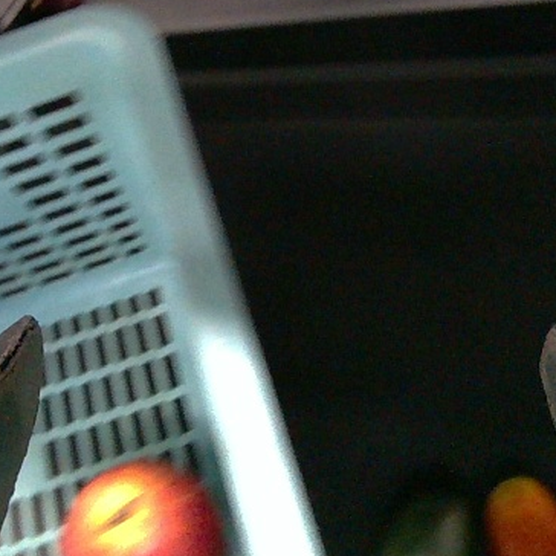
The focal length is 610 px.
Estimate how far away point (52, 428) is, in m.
0.360
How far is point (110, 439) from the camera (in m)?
0.350
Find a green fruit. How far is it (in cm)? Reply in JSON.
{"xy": [423, 536], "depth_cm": 41.2}
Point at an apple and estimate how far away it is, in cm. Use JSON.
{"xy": [141, 520], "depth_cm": 26.4}
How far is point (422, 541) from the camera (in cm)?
41.0
